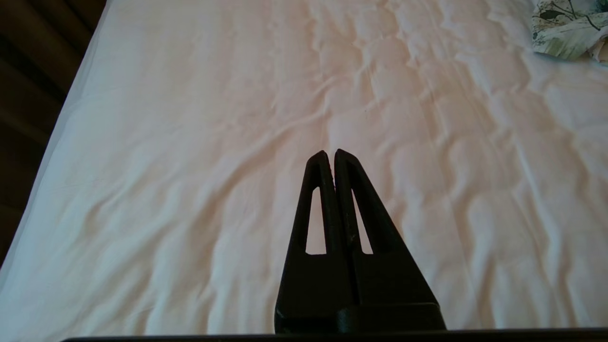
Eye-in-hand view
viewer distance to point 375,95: 14.6 inches
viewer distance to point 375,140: 13.1 inches
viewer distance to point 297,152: 13.2 inches
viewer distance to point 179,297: 10.7 inches
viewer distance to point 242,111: 14.8 inches
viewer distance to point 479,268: 10.1 inches
